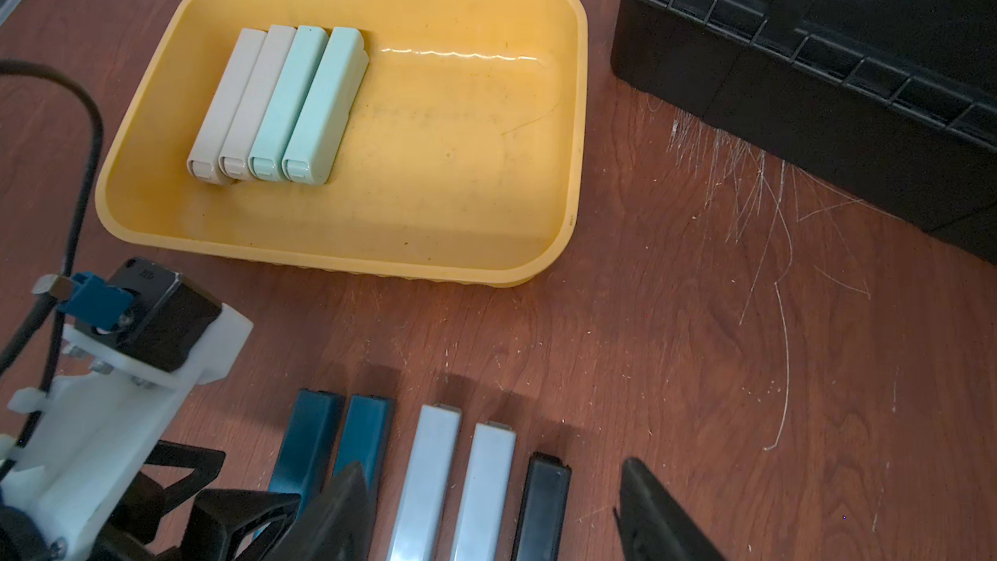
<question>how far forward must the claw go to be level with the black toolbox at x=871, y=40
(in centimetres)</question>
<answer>20.0</answer>
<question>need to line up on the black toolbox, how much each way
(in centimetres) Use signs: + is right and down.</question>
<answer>[21.5, -9.1]</answer>
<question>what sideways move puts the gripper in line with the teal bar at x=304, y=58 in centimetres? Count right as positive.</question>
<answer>-18.0</answer>
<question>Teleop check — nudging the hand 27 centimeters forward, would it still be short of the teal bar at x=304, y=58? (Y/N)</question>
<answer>Y.</answer>
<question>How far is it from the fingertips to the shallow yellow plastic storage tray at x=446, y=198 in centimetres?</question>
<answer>27.4</answer>
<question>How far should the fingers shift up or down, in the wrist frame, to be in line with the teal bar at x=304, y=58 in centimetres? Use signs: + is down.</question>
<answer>-7.9</answer>
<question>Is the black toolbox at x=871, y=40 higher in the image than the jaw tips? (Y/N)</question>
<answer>Y.</answer>
